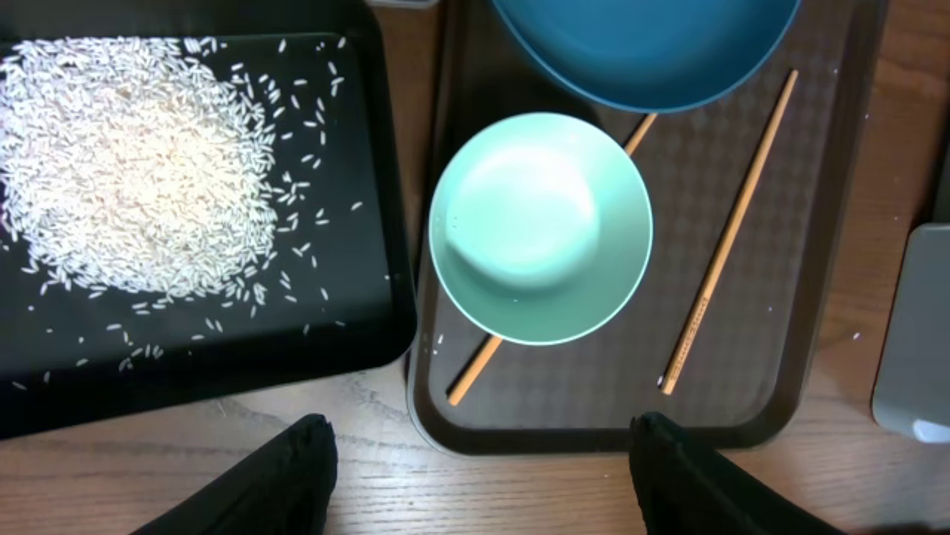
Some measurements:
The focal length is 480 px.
Input: Tell me the distance from the camera to the black tray at column 261, row 355. Answer in a sentence.
Output: In this image, the depth of the black tray at column 261, row 355 is roughly 27.0 cm.
Input: Planning a pinch grasp on the mint-green bowl at column 539, row 214: how wide is it? Tell me briefly.
Output: The mint-green bowl at column 539, row 214 measures 12.0 cm across.
Input: How much distance lies between the black tray at column 261, row 355 and the mint-green bowl at column 539, row 214, point to point? Reply in plain English.
Output: Straight-line distance, the black tray at column 261, row 355 to the mint-green bowl at column 539, row 214: 18.0 cm.
